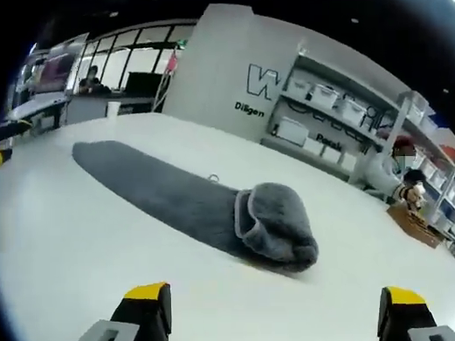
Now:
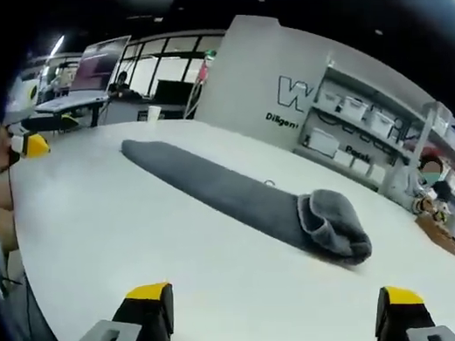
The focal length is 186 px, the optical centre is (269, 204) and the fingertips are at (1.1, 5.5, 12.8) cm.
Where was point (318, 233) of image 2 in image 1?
[248, 236]
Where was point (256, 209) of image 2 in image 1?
[187, 210]
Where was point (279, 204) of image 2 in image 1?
[216, 202]
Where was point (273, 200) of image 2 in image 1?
[211, 198]
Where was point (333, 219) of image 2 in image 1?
[272, 219]
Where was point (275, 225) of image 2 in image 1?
[205, 228]
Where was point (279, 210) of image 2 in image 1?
[215, 210]
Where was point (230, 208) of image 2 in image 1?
[160, 210]
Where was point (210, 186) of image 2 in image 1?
[146, 186]
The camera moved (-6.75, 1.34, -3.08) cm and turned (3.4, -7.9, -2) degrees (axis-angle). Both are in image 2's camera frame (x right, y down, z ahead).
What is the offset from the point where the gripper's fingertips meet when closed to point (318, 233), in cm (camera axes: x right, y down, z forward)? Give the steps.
Match in image 1: (248, 236)
Lens distortion: small
Without the rotation = (248, 236) rotated by (-3.4, 7.9, 2) degrees = (272, 247)
Parallax in x = 272 - 318 = -46 px
Pixels from centre = 272 - 269 = 3 px
Depth = (focal length · move right - pixels from centre · move ahead) / parallax = (186 · (-6.75) - 3 · (-3.08)) / (-46) = (-1255.5 - (-9.24)) / (-46) = -1246.26 / (-46) = 27.1 cm
Right of the camera ≈ 7.5 cm
Down from the camera ≈ 4.4 cm
From the fingertips = (right, down, depth) - fingertips = (7.5, 4.4, 27.1) - (1.1, 5.5, 12.8) = (6.4, -1.1, 14.3) cm
Between the fingers? no
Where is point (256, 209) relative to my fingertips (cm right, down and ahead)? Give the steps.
Match in image 1: (187, 210)
Lens distortion: too large to triangulate
Estimated depth ≈ 31.8 cm
Right of the camera = (x - centre x) · depth / focal length = (256 - 269) · 31.8 / 186 = -2.2 cm
Down from the camera = (y - centre y) · depth / focal length = (209 - 204) · 31.8 / 186 = 0.9 cm
From the fingertips = (right, down, depth) - fingertips = (-2.2, 0.9, 31.8) - (1.1, 5.5, 12.8) = (-3.3, -4.6, 19.0) cm
Between the fingers? no
